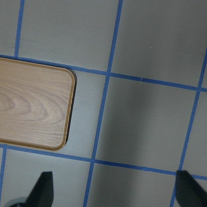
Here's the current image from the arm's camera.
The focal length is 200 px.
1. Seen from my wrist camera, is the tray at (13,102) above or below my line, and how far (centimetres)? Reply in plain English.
Approximately 1.9 cm up.
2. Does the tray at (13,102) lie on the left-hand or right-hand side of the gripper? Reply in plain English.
It's left for the tray at (13,102).
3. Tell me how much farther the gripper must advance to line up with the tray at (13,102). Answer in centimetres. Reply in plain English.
About 37.5 cm along the axis.
